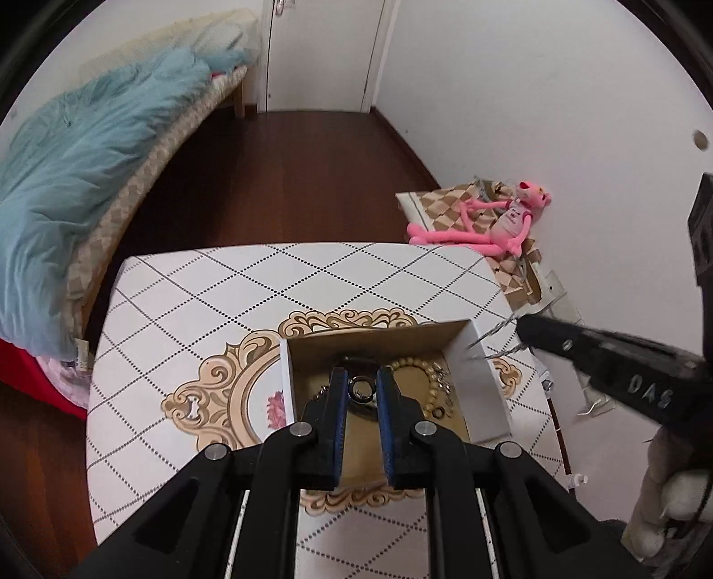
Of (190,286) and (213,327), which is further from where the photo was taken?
(190,286)

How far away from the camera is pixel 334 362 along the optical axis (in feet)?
0.846

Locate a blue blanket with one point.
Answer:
(87, 145)

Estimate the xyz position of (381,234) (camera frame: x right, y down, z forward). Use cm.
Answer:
(10.0, -22.3, 109.9)

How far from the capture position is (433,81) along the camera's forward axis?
1.126m

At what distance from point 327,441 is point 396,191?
1.363 metres

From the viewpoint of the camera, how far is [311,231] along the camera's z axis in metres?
1.044

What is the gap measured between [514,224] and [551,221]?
12.4 cm

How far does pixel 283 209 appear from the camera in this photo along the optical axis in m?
1.098

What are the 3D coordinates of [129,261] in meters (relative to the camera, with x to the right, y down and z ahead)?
(-0.338, -0.047, 0.310)

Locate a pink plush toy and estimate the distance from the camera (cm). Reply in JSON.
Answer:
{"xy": [513, 219], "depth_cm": 70.7}

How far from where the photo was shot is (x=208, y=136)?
1.475m

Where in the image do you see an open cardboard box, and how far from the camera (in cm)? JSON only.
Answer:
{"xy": [478, 380], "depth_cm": 23.8}

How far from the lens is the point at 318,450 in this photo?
6.8 cm

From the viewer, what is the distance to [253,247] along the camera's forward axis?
355mm

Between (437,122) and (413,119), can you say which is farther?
(413,119)

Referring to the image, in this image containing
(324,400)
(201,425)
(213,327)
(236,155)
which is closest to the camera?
(324,400)

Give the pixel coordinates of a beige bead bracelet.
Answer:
(430,371)

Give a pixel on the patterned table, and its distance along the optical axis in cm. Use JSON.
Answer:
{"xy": [222, 303], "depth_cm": 29.8}

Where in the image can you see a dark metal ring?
(361, 388)

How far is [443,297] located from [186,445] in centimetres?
34.9

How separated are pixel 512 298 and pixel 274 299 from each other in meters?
0.649

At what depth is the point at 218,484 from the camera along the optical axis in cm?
4.8
